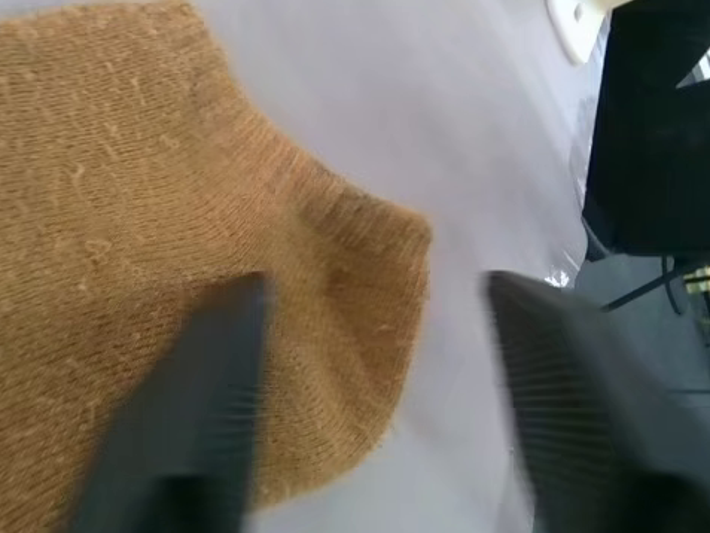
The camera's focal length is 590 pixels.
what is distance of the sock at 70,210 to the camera approximately 82 mm
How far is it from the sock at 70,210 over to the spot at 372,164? approximately 90 mm
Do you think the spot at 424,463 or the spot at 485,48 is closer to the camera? the spot at 424,463
